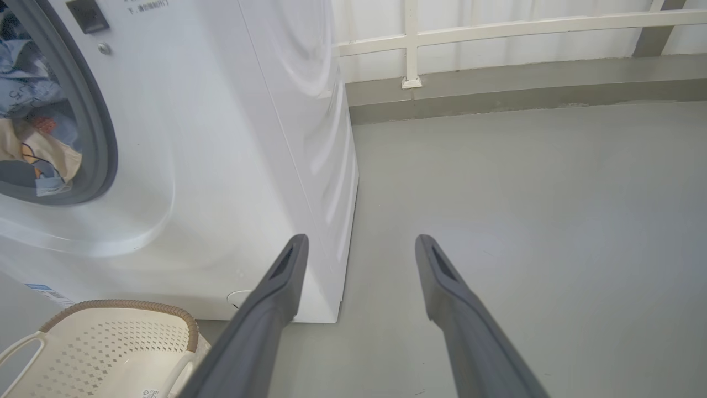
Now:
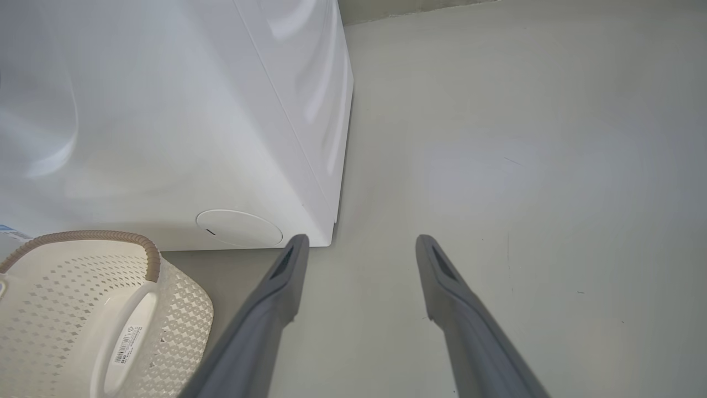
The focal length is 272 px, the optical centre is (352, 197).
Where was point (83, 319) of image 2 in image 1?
[100, 380]
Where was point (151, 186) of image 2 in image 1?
[202, 269]
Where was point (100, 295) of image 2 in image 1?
[119, 357]
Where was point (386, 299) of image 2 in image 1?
[383, 377]
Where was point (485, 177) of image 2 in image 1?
[468, 268]
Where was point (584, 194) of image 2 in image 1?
[548, 288]
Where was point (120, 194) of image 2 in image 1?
[173, 272]
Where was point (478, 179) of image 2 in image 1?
[462, 269]
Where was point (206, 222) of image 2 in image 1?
[235, 298]
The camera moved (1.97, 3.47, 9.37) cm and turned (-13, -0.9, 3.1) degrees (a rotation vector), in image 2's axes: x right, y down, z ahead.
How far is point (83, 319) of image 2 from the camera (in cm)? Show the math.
Match in image 1: (100, 380)
Lens distortion: too large to triangulate
Depth by eye ~ 40.9 cm
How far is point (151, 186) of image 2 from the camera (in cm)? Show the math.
Match in image 1: (202, 269)
Lens distortion: small
Corrected for the turn = (202, 269) rotated by (13, 0.9, -3.1) degrees = (215, 213)
Disparity in x = 215 - 151 = 64 px
Pixels from centre = 215 - 352 = -137 px
Depth = (focal length * move right - pixels from centre * move ahead) / disparity = (272 * 1.97 - (-137) * 9.37) / 64 = (535.84 - (-1283.69)) / 64 = 1819.53 / 64 = 28.4 cm
